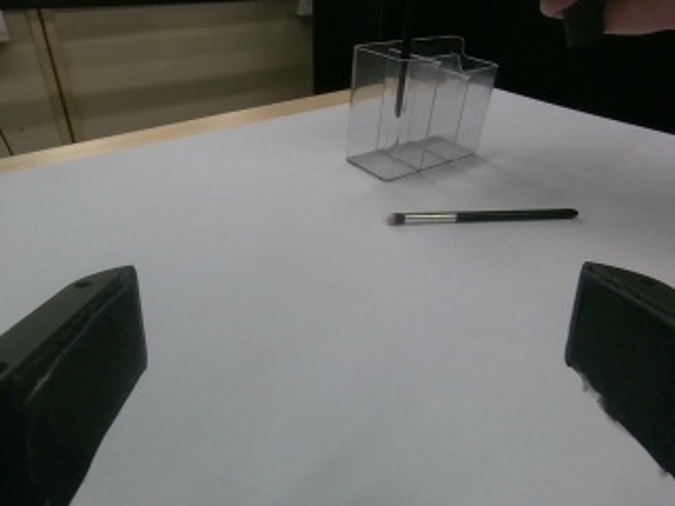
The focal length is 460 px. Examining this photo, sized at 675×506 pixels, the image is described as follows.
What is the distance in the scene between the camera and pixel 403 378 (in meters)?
0.220

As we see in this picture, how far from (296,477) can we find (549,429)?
112 mm

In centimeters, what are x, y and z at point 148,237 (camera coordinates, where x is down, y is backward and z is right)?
(-1.1, -30.2, -12.8)

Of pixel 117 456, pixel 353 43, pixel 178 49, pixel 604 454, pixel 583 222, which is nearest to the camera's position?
pixel 117 456

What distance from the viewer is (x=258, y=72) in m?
1.733

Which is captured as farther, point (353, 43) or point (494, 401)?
point (353, 43)

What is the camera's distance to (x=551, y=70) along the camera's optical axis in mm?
944

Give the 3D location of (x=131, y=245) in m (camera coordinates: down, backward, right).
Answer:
(-0.005, -0.293, -0.135)

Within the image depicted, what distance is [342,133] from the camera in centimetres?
48.6

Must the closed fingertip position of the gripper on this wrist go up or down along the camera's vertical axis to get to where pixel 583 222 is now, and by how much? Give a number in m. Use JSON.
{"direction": "up", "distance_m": 0.031}

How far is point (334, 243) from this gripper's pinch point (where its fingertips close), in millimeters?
199

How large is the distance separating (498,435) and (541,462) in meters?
0.018

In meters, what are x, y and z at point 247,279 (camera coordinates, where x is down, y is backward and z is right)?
(0.016, -0.273, -0.054)

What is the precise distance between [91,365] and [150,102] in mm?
1635

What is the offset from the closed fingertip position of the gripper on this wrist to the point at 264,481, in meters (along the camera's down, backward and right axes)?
(0.080, -0.059, -0.031)

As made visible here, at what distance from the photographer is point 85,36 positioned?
128.1cm

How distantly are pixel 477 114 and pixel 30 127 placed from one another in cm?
136.4

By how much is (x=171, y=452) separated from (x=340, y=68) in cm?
142.4

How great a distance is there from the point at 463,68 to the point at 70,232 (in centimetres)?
36.5

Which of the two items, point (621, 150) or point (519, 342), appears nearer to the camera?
point (519, 342)

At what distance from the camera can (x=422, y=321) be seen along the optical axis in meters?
0.254

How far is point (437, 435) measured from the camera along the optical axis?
7.73 inches

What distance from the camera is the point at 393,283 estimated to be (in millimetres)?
281

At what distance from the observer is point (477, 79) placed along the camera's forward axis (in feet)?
1.323

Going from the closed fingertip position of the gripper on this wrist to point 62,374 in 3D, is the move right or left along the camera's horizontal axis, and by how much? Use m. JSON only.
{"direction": "left", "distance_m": 0.042}

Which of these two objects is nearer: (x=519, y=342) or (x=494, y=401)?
(x=494, y=401)

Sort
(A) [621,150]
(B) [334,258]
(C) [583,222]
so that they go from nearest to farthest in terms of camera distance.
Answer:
(B) [334,258], (C) [583,222], (A) [621,150]
